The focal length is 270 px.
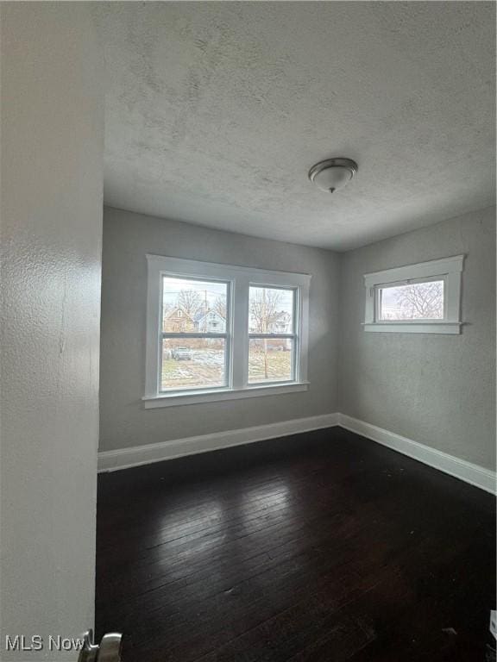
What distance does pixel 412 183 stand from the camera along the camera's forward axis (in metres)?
2.08

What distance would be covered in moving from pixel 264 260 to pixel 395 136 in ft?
6.46

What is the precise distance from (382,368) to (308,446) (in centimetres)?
135

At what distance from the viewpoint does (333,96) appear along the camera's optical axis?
1.32m

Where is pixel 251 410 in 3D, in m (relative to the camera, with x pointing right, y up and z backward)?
(0.04, -1.00, -3.34)

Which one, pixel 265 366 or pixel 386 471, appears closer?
pixel 386 471

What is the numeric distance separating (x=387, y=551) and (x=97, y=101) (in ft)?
8.87

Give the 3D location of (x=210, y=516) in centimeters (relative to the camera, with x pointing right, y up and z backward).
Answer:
(-29, -140, -201)

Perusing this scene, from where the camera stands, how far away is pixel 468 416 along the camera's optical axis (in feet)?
8.45

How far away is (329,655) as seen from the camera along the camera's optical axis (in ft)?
3.85

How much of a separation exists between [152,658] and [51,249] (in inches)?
66.6

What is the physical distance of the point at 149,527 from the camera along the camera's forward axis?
189 centimetres

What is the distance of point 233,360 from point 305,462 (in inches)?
53.6

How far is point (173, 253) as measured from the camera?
288 cm

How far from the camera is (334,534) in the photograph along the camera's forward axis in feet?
6.08

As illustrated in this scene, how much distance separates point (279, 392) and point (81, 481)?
3017 millimetres

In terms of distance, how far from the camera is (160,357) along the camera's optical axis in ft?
9.40

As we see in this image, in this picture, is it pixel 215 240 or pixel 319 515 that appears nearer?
pixel 319 515

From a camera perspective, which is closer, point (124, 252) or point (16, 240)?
point (16, 240)

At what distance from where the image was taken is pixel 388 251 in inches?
131

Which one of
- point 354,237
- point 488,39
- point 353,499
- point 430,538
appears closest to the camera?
point 488,39

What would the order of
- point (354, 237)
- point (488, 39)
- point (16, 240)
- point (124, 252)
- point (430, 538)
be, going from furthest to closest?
point (354, 237)
point (124, 252)
point (430, 538)
point (488, 39)
point (16, 240)

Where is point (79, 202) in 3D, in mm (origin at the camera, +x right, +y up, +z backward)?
(-396, 301, -628)
